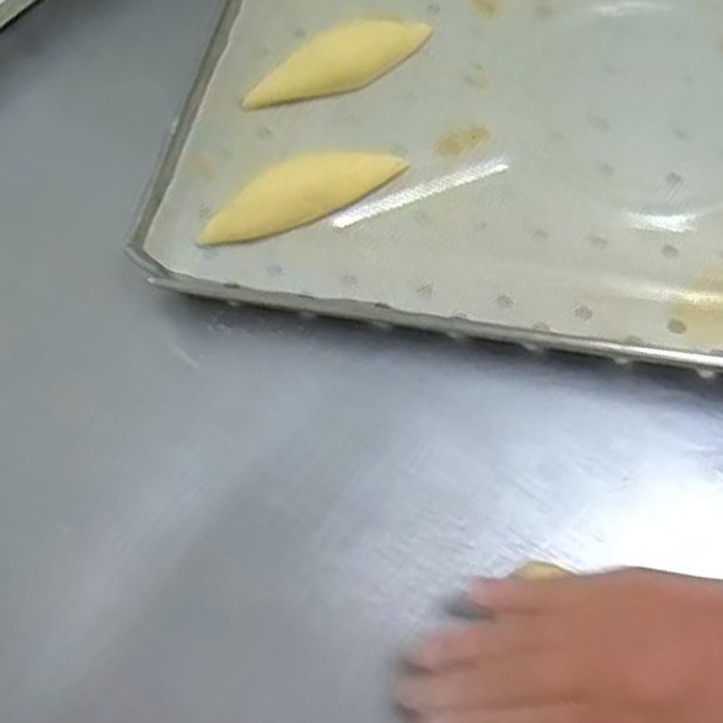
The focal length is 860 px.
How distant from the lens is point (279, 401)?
18.51 inches

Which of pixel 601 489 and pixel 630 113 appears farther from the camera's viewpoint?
pixel 630 113

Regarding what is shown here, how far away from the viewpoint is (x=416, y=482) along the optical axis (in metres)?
0.45

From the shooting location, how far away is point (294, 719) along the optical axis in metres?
0.41

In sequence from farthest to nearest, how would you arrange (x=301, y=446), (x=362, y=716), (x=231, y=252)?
(x=231, y=252), (x=301, y=446), (x=362, y=716)

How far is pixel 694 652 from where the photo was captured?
1.114 feet

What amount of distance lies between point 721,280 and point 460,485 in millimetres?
190

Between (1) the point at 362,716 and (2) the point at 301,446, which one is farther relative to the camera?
(2) the point at 301,446

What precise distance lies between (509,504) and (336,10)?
1.221 feet

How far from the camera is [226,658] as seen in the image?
418 millimetres

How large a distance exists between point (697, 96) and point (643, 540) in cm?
29.8

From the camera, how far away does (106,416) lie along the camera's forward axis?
1.550ft

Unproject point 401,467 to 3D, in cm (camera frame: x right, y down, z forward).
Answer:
(2.1, 5.5, 45.2)

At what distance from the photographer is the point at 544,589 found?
377 millimetres

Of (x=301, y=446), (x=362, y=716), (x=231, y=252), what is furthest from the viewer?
(x=231, y=252)

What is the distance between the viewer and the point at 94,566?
44.2 cm

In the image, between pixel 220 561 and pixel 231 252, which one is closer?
pixel 220 561

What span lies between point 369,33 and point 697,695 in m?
0.43

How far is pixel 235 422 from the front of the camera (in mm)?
466

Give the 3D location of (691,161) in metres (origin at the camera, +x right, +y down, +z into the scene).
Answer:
(0.204, -0.124, 0.523)

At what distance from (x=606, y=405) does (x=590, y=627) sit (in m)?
0.14

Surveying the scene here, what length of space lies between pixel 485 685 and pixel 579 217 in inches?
10.92

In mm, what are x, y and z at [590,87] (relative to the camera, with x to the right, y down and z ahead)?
(151, -181, 557)
